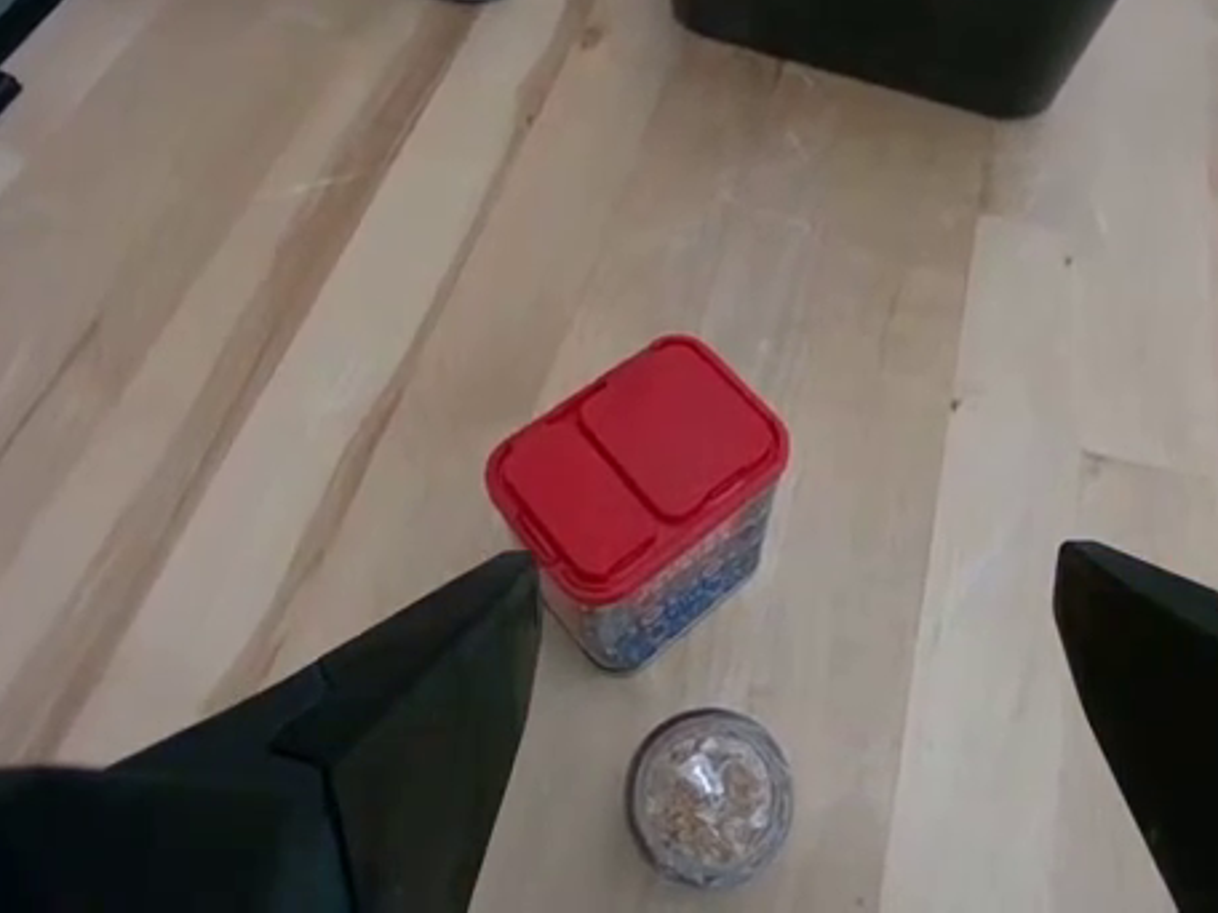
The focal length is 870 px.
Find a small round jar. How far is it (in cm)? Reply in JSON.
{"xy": [714, 794], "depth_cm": 19.1}
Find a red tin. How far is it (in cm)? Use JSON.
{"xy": [639, 497], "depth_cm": 19.8}
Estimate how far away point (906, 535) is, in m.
0.282
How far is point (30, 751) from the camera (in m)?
0.243
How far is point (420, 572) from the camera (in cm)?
27.1
